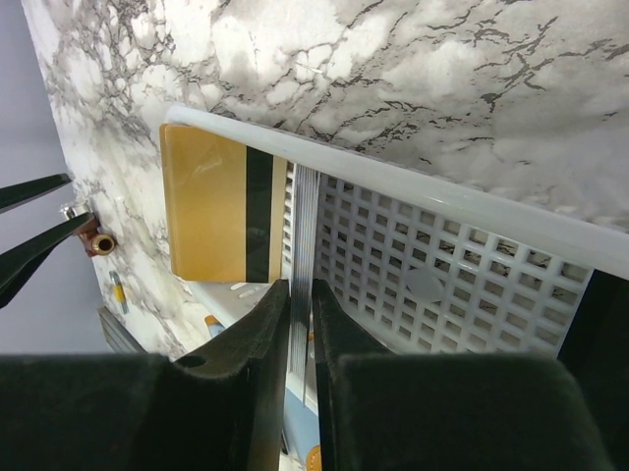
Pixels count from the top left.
> Tell me if the surface at x=144, y=126 is beyond 7 in from the camera.
Options: No | Yes
Yes
> Pick the nearer of the surface at x=371, y=418 and the thin pale upright strip at x=302, y=226.
Options: the thin pale upright strip at x=302, y=226 | the surface at x=371, y=418
the surface at x=371, y=418
> Work out how far the surface at x=250, y=263 is from the camera's viewpoint.
Options: 8.3 in | 2.0 in | 5.1 in | 3.2 in
8.3 in
> Give the 3D distance separating the surface at x=356, y=351 and the thin pale upright strip at x=302, y=226.
Options: 2.3 in | 1.1 in | 0.6 in
2.3 in
> Let me know the depth of the surface at x=253, y=292.
Options: 4.9 in | 8.3 in
8.3 in
